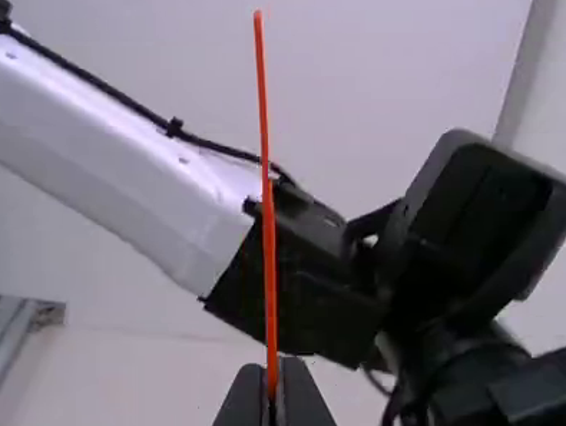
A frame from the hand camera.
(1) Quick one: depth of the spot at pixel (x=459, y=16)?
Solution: 31.1 in
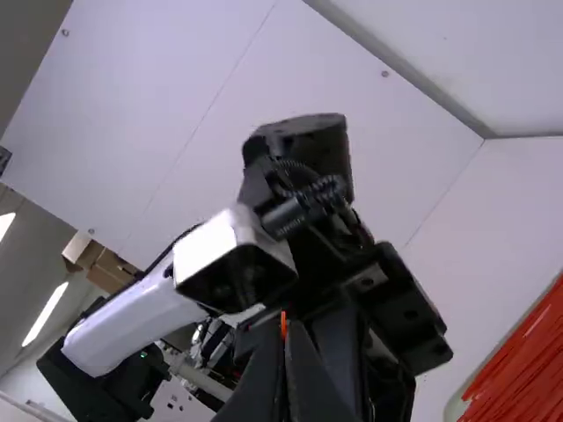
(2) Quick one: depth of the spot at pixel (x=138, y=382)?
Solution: 15.5 in
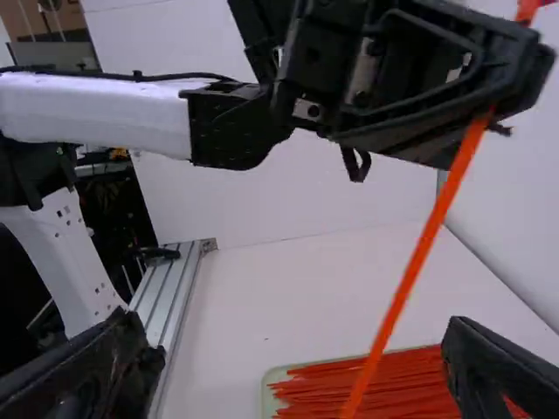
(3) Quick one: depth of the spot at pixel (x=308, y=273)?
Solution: 31.7 in
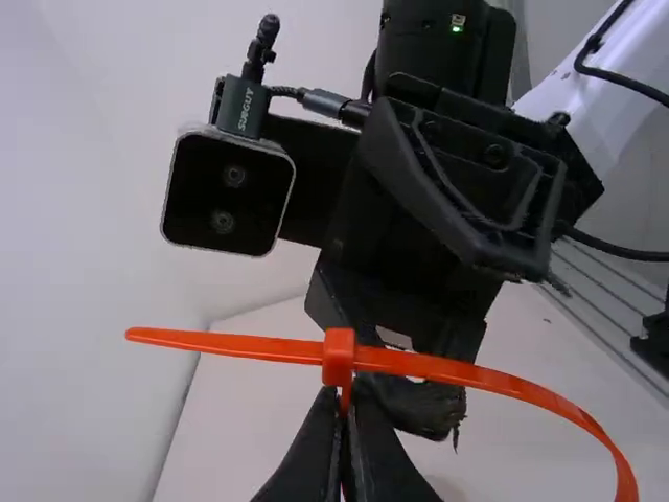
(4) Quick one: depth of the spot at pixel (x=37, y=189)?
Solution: 22.5 in
